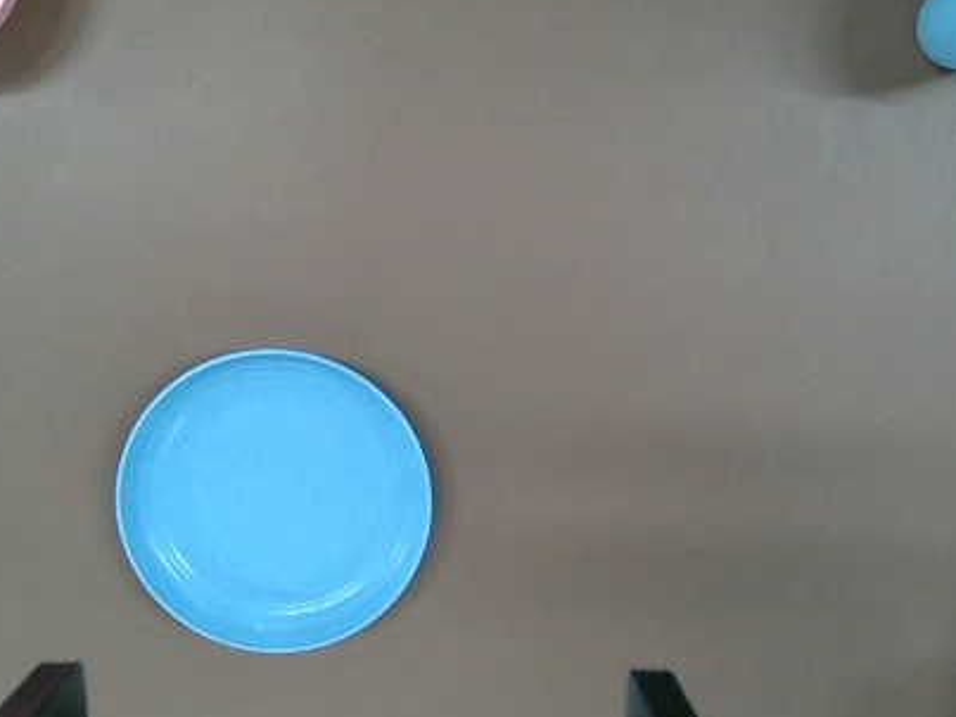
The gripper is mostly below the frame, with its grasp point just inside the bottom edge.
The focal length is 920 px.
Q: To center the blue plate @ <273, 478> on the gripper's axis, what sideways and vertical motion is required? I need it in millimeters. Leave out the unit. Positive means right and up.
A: (-84, -69)
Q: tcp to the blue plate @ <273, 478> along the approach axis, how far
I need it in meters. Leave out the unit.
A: 0.429
